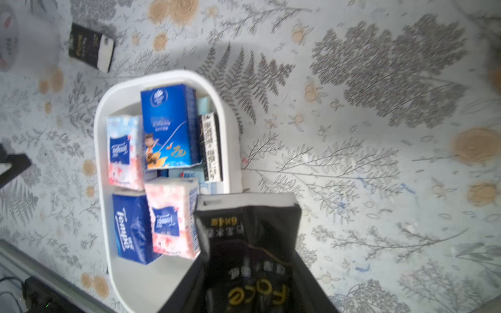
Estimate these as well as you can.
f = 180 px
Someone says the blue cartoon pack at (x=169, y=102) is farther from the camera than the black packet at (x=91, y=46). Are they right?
no
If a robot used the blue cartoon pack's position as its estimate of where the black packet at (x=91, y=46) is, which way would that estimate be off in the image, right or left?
right
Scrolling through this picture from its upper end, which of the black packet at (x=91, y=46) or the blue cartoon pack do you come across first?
the black packet
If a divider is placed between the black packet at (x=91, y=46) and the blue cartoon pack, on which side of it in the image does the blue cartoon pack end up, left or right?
right
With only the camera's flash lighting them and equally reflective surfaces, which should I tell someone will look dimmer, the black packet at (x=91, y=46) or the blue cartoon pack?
the black packet
